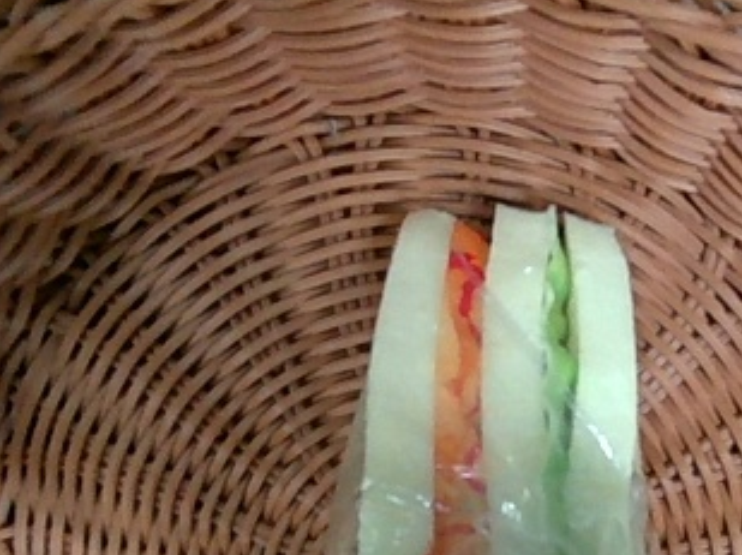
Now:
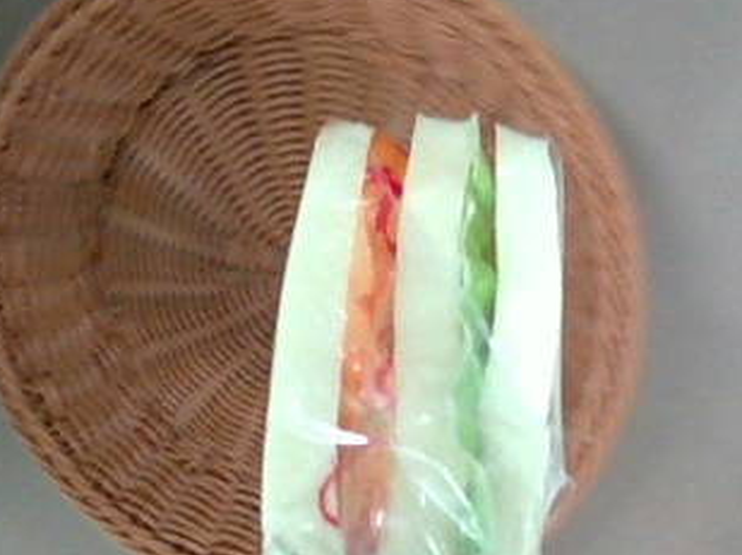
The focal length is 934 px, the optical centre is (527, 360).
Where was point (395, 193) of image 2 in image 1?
moved
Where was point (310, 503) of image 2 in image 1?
moved
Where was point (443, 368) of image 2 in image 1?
moved
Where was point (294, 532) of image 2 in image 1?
moved
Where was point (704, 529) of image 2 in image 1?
out of view
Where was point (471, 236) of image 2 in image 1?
moved
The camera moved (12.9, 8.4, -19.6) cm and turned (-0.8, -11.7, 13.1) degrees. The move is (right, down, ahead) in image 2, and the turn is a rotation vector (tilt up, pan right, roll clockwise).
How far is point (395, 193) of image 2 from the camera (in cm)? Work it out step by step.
Match in image 1: it moved, so can't triangulate
Depth by eye: about 16.3 cm
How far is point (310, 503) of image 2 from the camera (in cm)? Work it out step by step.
Match in image 1: it moved, so can't triangulate
Depth by eye: about 13.5 cm
